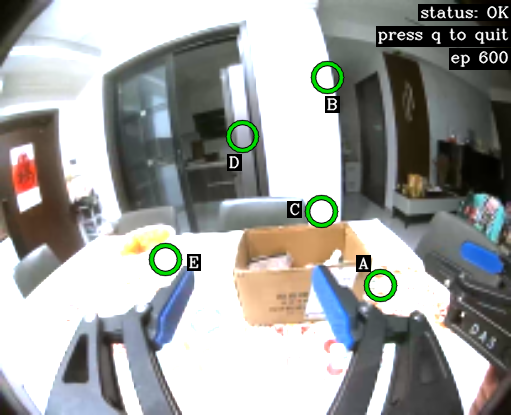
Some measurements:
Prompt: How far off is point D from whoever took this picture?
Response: 154.6 cm

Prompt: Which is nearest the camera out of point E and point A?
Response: point A

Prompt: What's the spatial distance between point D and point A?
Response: 149.0 cm

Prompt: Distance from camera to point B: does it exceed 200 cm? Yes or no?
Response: no

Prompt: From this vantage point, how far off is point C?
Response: 156.7 cm

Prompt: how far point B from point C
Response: 111.4 cm

